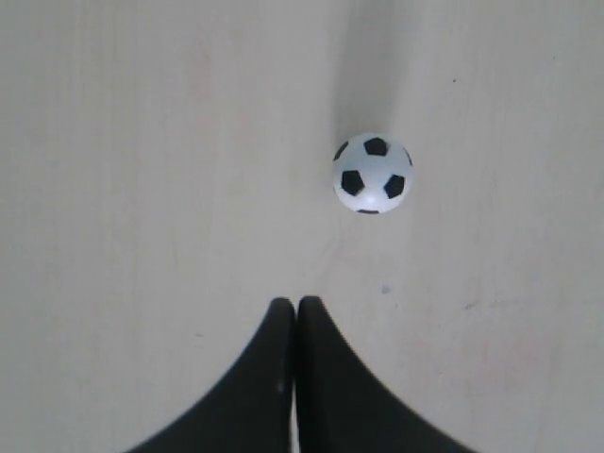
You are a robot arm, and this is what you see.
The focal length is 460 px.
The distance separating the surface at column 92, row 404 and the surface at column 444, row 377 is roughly 17.7 centimeters.
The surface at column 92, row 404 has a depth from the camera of 20.8 centimeters.
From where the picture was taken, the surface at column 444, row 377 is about 25.6 centimeters away.
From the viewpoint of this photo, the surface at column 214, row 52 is 19.8 centimeters away.
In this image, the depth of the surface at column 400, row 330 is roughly 24.5 centimeters.
